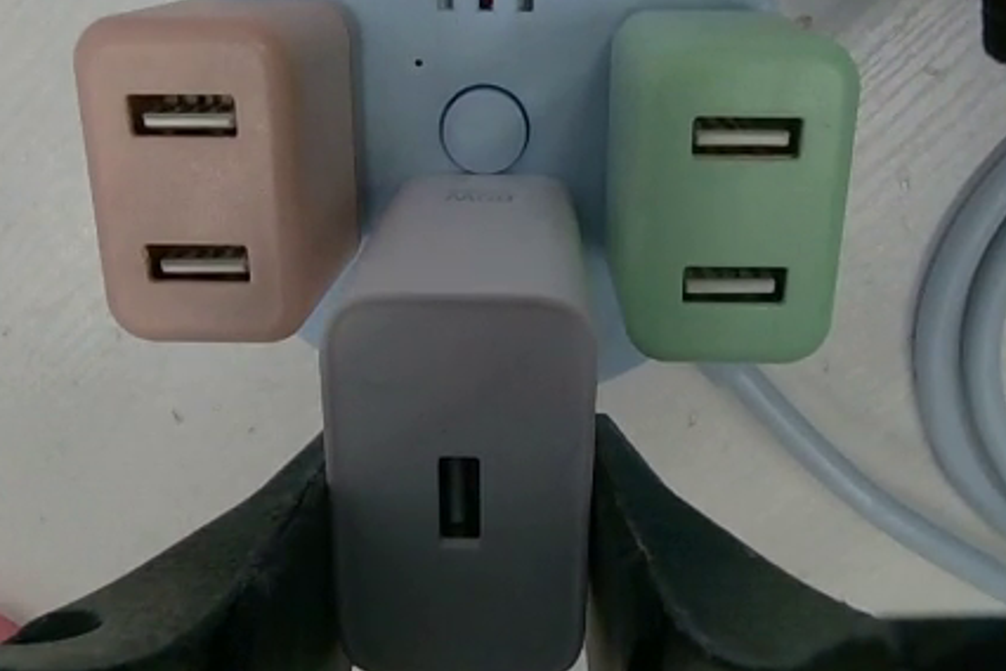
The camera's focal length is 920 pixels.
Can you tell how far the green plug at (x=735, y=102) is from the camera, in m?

0.104m

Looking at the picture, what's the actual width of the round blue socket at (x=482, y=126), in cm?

1.3cm

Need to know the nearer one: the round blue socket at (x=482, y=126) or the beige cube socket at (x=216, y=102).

the beige cube socket

